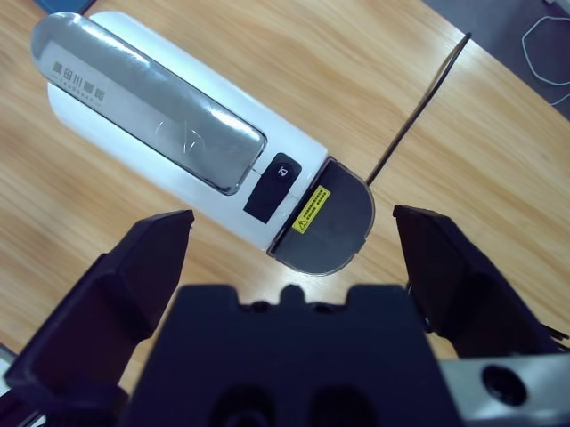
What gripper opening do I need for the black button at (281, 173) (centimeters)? Maybe 2.1 centimeters.
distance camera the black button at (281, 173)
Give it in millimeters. About 179 millimeters.
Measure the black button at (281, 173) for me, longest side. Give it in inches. Around 1.9 inches long.
